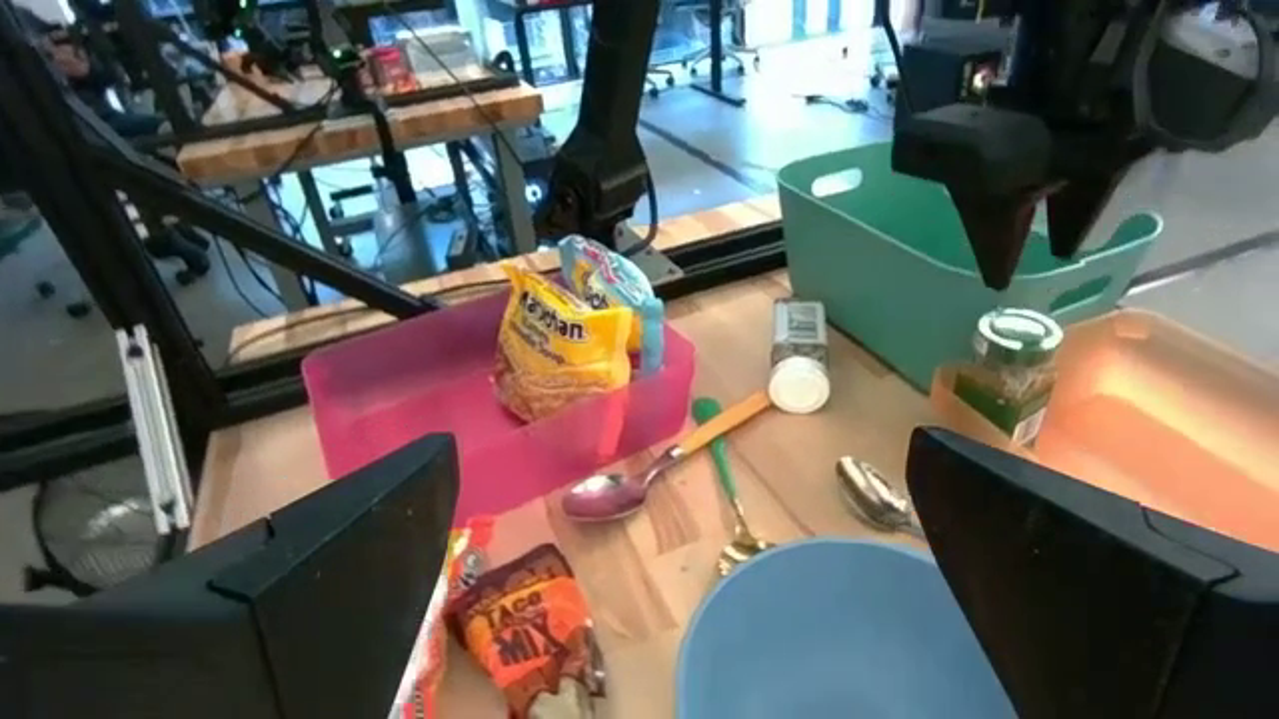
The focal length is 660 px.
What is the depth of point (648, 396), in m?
0.455
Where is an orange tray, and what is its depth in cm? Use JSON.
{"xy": [1162, 422], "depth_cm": 45.6}
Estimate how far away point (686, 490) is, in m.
0.441
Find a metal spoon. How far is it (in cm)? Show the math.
Position in the image: (876, 500)
Endpoints: (837, 466), (920, 538)
Size in pixels = √((920 - 837)² + (538 - 466)²) = 110 px
Real size ≈ 6.4 cm
Depth = focal length × real size / size in pixels = 660 × 6.4 / 110 = 38.4 cm
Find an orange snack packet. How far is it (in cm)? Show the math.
Position in the image: (522, 616)
Endpoints: (486, 670), (588, 619)
Size in pixels = √((588 - 486)² + (670 - 619)²) = 114 px
Real size ≈ 5.5 cm
Depth = focal length × real size / size in pixels = 660 × 5.5 / 114 = 31.8 cm
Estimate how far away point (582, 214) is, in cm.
56.3
